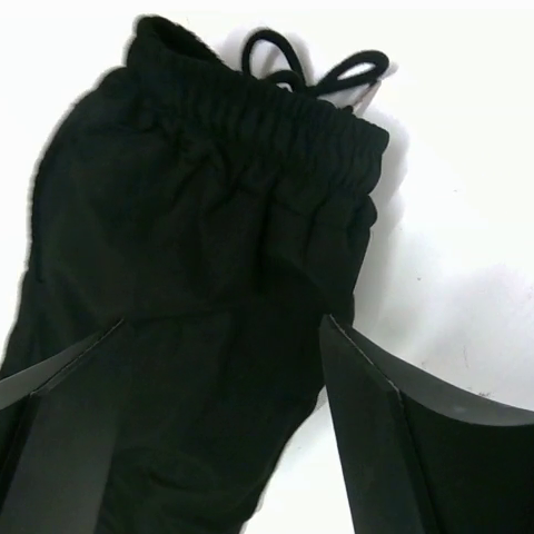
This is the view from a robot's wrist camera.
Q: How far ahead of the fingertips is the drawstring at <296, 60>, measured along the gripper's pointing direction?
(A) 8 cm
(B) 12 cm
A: B
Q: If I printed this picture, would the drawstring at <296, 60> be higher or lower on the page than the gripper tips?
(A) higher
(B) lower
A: A
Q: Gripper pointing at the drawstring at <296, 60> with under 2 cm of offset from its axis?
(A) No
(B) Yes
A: A
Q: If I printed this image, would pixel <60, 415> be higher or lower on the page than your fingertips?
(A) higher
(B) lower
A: B
